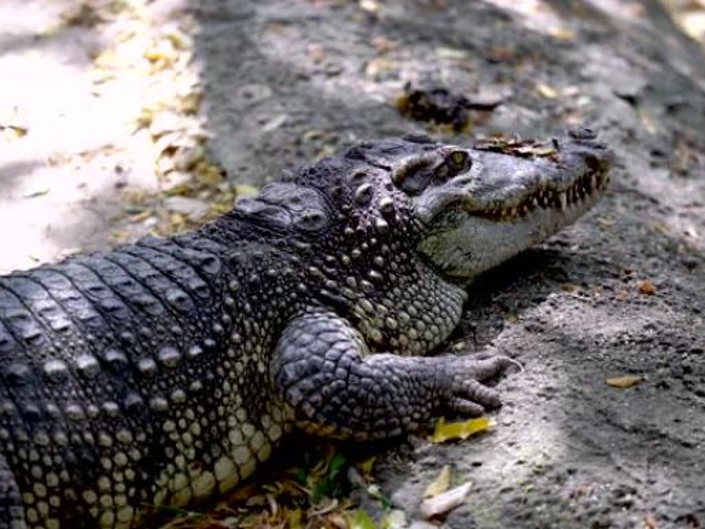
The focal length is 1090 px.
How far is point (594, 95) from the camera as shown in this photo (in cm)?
713

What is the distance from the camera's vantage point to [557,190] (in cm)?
479

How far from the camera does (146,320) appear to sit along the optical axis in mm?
3843

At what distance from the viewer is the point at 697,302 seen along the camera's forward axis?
480 centimetres

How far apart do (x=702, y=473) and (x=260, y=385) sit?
1553mm

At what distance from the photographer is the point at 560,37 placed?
313 inches

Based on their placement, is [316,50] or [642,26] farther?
[642,26]

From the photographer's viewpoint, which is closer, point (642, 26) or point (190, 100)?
point (190, 100)

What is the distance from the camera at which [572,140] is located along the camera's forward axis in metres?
4.99

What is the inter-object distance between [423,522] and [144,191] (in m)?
3.02

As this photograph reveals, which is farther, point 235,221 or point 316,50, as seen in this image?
point 316,50

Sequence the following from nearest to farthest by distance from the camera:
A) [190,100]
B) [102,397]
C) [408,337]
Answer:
[102,397] → [408,337] → [190,100]

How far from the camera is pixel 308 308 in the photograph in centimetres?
411

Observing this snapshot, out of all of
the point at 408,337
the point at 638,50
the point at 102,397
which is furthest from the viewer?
the point at 638,50

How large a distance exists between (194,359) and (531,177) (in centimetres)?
173

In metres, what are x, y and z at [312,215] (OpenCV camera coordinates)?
(-0.16, -0.19, 4.28)

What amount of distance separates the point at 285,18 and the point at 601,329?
3897 millimetres

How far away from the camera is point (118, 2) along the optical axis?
26.3 ft

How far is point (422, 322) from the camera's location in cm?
440

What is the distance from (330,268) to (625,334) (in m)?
1.24

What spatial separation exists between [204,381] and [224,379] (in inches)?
3.2

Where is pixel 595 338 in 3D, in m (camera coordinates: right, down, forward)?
(0.97, 0.30, 4.43)

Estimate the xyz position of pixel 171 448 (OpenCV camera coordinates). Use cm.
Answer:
(-63, 64, 376)
